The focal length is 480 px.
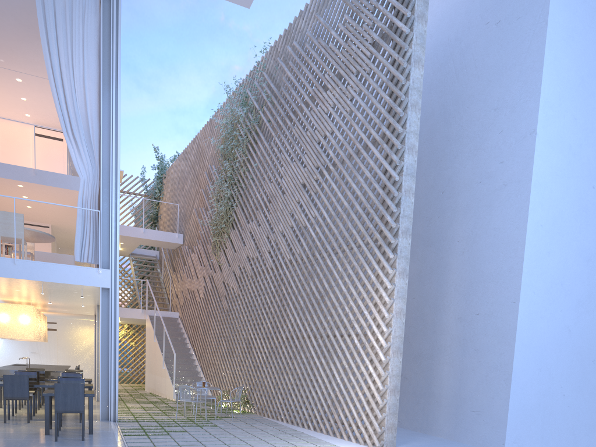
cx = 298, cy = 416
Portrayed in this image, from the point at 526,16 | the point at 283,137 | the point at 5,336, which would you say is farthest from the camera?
the point at 5,336

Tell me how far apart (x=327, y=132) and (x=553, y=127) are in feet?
6.06

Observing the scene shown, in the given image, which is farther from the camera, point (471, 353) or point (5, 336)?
point (5, 336)

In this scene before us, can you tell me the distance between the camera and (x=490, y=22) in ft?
13.2

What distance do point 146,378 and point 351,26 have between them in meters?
5.83

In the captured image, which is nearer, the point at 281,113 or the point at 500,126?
the point at 500,126

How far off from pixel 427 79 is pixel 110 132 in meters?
3.12

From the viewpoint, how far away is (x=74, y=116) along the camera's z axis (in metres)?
4.20

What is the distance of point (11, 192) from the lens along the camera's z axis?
5961 mm

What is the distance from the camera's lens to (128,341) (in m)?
9.92

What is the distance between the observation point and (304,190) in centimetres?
470

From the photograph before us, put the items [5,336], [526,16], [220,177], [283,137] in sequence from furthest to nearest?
1. [220,177]
2. [5,336]
3. [283,137]
4. [526,16]

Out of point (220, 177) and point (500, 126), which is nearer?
point (500, 126)

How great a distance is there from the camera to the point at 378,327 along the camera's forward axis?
12.8ft

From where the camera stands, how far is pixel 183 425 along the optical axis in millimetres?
4493

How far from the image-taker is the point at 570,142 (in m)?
3.77

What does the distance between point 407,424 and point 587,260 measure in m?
2.16

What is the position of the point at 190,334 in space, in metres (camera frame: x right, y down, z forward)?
(-1.79, -1.35, 7.92)

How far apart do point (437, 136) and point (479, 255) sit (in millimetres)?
1426

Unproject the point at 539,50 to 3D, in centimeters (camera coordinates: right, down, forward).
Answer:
(181, -274, 359)

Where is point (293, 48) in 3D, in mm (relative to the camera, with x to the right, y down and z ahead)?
(-51, -3823, 4983)

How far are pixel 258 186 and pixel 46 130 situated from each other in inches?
138

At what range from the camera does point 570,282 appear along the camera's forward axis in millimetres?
3959
